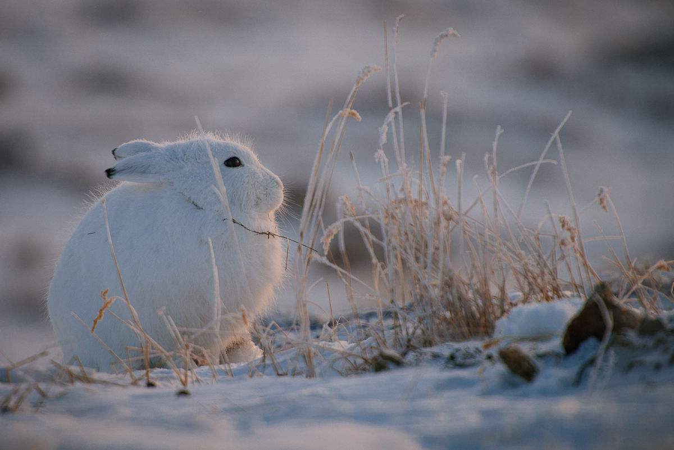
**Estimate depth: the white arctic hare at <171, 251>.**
approximately 798 mm

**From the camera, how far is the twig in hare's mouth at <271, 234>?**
approximately 810 mm

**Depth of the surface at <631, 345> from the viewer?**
approximately 427 mm

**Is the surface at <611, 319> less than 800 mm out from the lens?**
yep

